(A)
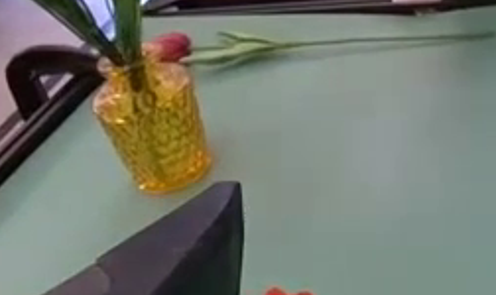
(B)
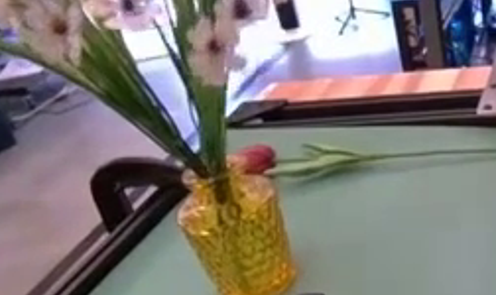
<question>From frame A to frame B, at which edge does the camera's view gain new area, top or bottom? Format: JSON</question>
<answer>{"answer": "top"}</answer>
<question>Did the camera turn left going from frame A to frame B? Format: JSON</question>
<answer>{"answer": "yes"}</answer>
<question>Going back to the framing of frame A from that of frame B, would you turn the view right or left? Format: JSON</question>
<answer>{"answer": "right"}</answer>
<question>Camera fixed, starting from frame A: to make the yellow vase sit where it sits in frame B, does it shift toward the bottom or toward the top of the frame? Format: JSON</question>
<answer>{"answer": "toward the bottom"}</answer>
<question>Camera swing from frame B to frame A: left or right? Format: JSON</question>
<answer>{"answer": "right"}</answer>
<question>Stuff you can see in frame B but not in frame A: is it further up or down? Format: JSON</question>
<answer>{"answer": "up"}</answer>
